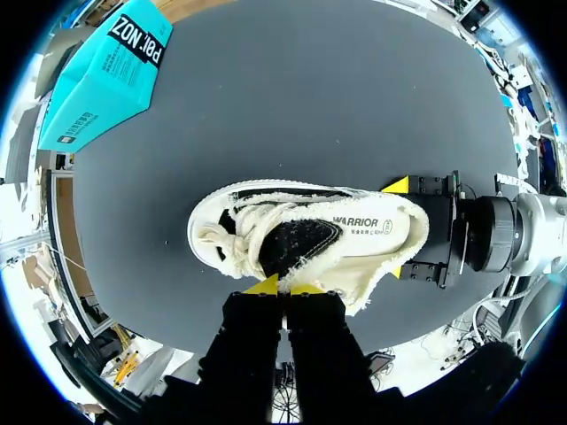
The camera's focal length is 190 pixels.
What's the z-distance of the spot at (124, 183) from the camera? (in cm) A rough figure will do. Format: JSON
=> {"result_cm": 23}
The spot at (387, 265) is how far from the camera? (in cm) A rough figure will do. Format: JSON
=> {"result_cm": 16}
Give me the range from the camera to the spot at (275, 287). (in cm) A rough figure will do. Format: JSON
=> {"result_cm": 10}
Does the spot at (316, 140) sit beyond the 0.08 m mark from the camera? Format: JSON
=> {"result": true}
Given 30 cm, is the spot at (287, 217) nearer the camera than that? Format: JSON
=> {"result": true}
